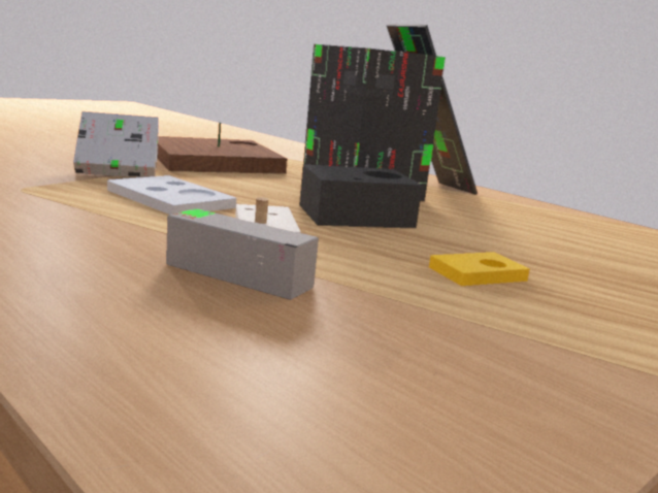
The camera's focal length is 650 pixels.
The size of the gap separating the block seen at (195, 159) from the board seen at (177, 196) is 0.08 m.
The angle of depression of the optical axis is 16 degrees.
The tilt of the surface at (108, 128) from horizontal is 40 degrees.
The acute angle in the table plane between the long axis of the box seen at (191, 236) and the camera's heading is 64 degrees.
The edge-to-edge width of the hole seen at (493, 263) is 0.02 m.
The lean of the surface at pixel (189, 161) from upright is 0 degrees.
